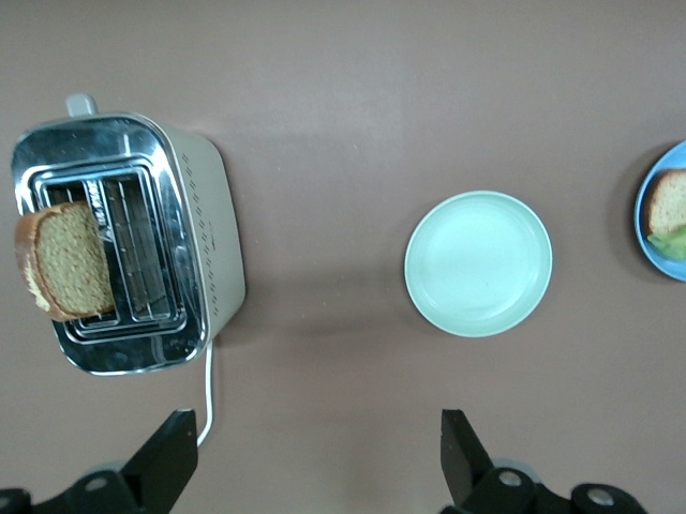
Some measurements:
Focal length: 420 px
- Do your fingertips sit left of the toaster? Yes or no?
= No.
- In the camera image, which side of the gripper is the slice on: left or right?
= left
